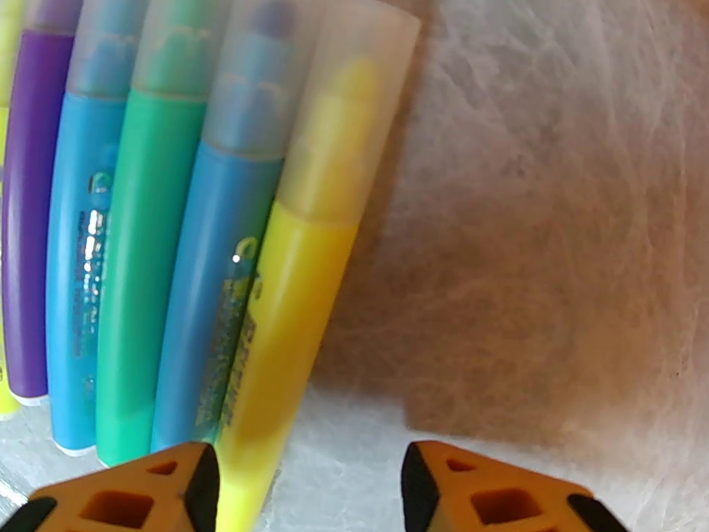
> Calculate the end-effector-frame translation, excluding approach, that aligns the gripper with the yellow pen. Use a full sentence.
The horizontal and vertical correction to target the yellow pen is 3 mm to the left and 38 mm up.
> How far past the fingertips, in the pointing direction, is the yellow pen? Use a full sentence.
The gripper's remaining advance to be level with the yellow pen is 10 mm.
